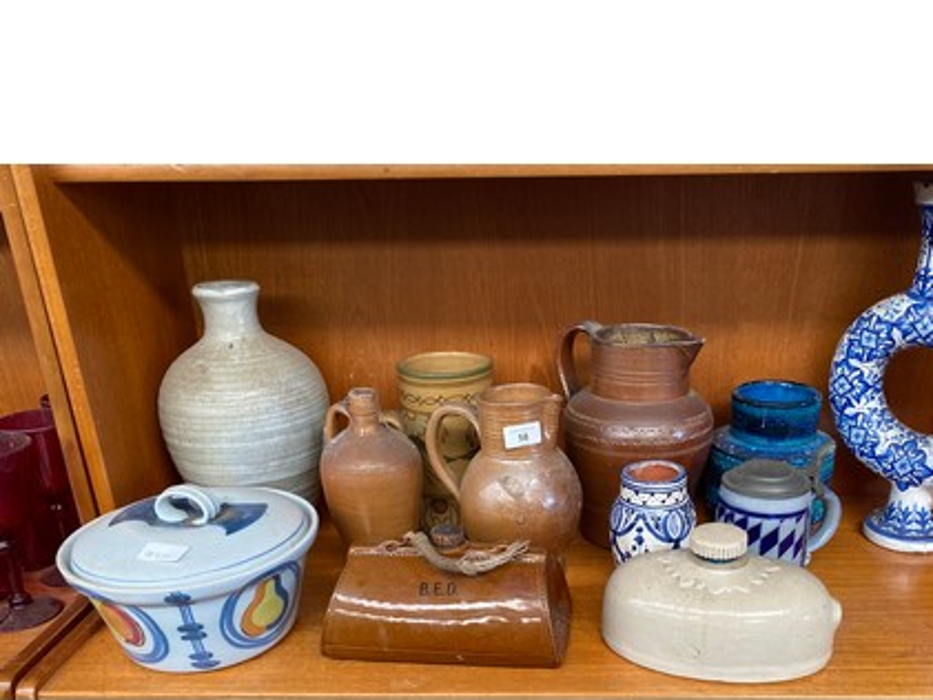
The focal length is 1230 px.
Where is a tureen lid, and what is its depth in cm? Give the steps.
Pixel: (189, 539)
Opposite edges: (58, 561), (318, 517)
Apparent size = sqrt((318 - 58)^2 + (561 - 517)^2) = 264 px
Actual size ≈ 26.4 cm
Distance from the camera = focal length * actual size / apparent size = 1230 * 26.4 / 264 = 123.0 cm
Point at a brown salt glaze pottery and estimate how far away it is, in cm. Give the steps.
Pixel: (448, 610)
Opposite edges: (329, 608), (568, 614)
Apparent size = sqrt((568 - 329)^2 + (614 - 608)^2) = 239 px
Actual size ≈ 24.2 cm
Distance from the camera = focal length * actual size / apparent size = 1230 * 24.2 / 239 = 124.5 cm
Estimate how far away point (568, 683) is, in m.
1.218
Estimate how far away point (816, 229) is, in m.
1.508
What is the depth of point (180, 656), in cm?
123.0
